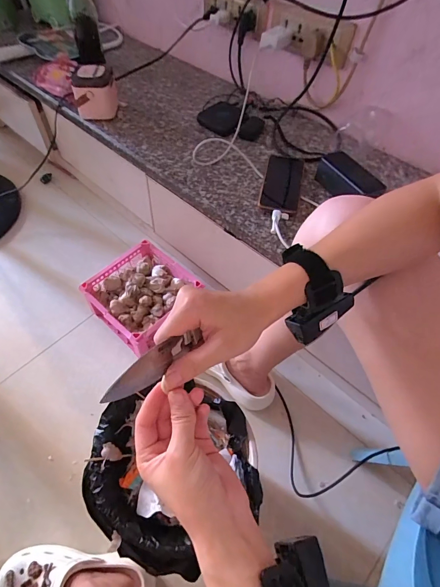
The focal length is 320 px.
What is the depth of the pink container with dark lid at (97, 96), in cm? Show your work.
Edges: (94, 64), (94, 121)
Physical size ≈ 13.7 cm
Size in the image = 121 - 64 = 57 px
Distance = focal length * physical size / size in the image = 320 * 13.7 / 57 = 76.9 cm
